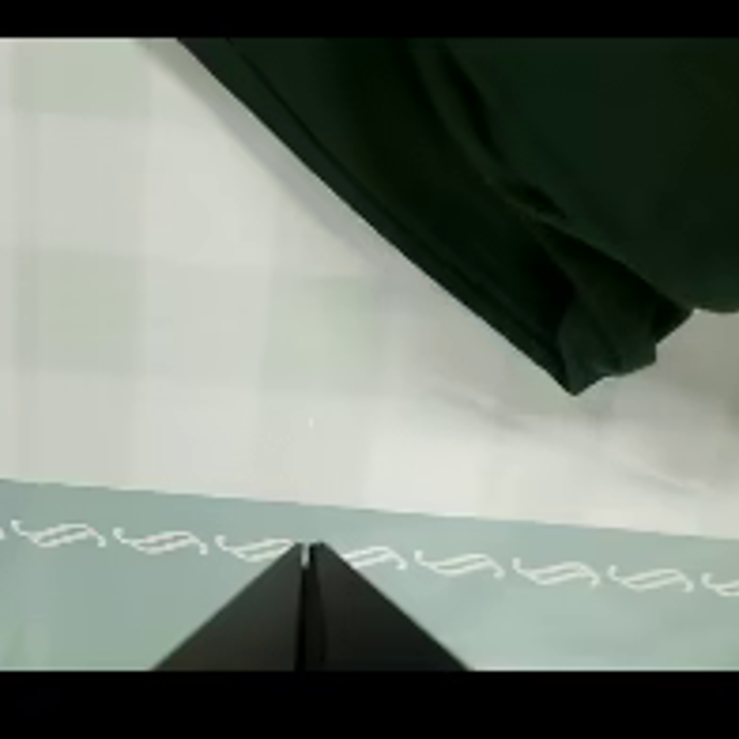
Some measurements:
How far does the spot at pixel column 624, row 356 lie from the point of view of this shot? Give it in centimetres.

Roughly 28.2 centimetres from the viewpoint.

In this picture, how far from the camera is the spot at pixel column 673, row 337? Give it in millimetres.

Around 303 millimetres.

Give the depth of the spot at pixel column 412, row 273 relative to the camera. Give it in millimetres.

Somewhere near 287 millimetres.

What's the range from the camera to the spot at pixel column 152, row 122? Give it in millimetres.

The depth is 264 millimetres.

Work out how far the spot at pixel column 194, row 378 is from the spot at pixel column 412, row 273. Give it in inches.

Straight line: 3.2 inches.

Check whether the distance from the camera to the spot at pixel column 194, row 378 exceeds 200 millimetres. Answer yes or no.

Yes

